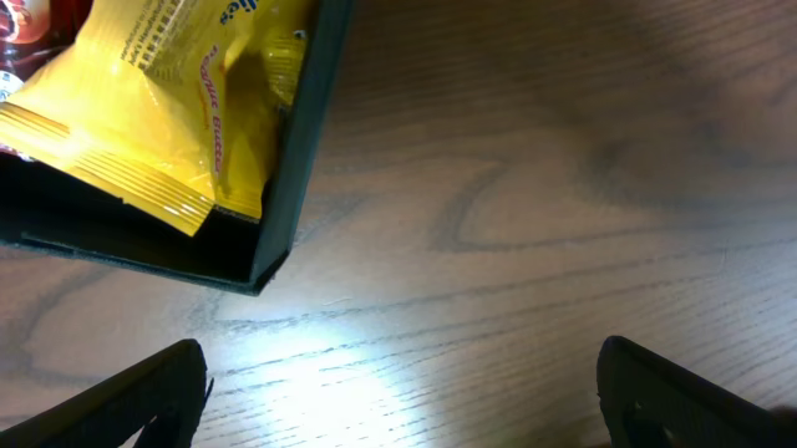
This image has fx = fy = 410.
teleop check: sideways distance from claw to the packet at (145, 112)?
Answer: Approximately 7.1 centimeters left.
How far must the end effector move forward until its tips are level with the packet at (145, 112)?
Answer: The packet at (145, 112): 4.4 centimeters.
